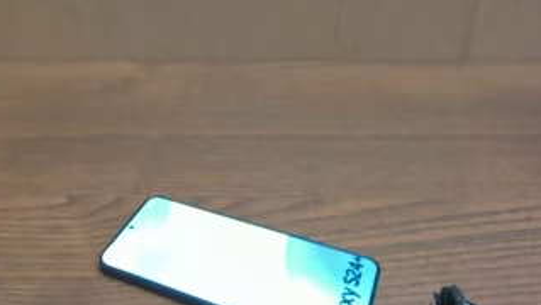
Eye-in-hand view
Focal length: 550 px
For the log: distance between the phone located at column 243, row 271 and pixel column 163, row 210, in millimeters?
74 mm
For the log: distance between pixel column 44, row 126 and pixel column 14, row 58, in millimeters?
169 mm
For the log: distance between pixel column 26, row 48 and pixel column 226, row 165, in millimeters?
304 mm
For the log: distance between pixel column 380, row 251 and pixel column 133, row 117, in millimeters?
250 mm
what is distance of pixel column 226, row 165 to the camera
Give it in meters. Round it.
0.44 m
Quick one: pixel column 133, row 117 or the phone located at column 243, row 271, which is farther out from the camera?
pixel column 133, row 117
